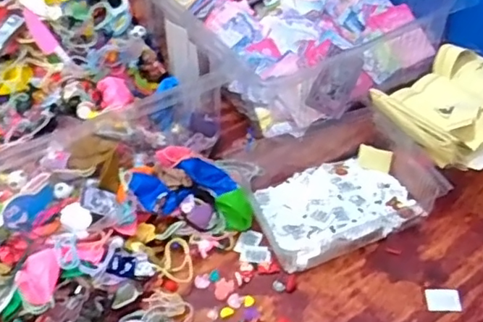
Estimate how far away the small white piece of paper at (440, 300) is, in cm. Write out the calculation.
Endpoints: (425, 300), (460, 300)
True span ≈ 3.6 cm
Span in the image = 460 - 425 = 35 px
Focal length ≈ 560 px
Depth = focal length · true span / span in the image = 560 · 3.6 / 35 = 57.6 cm
